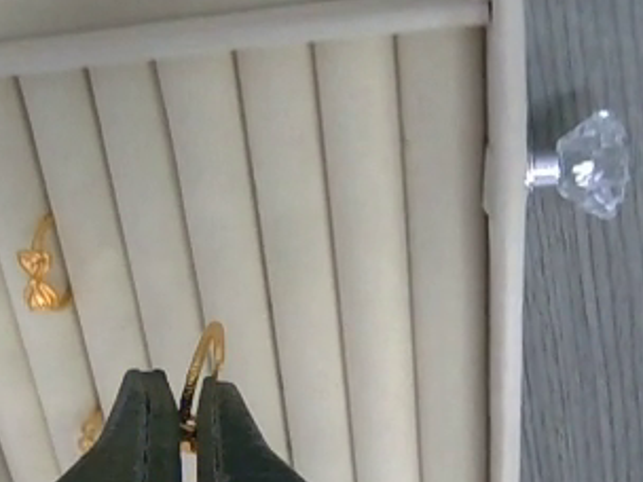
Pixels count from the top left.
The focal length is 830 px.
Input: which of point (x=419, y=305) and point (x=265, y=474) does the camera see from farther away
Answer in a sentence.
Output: In this photo, of point (x=419, y=305) and point (x=265, y=474), the more distant one is point (x=419, y=305).
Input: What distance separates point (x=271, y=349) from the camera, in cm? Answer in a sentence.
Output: By my estimate, point (x=271, y=349) is 18.2cm from the camera.
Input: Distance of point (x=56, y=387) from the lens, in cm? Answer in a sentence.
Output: The range from the camera to point (x=56, y=387) is 19.3cm.
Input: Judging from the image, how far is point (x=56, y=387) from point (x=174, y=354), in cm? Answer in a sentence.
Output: The distance separating point (x=56, y=387) and point (x=174, y=354) is roughly 3.3cm.
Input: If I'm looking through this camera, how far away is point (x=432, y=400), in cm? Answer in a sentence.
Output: Measured from the camera, point (x=432, y=400) is 18.2cm away.
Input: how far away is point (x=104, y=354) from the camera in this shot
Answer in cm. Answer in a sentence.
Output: By my estimate, point (x=104, y=354) is 18.7cm from the camera.
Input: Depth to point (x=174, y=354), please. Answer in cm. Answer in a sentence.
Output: Point (x=174, y=354) lies at roughly 18.5cm from the camera.
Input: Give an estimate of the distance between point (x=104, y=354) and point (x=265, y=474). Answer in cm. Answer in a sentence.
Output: Between point (x=104, y=354) and point (x=265, y=474), the distance is 10.4cm.
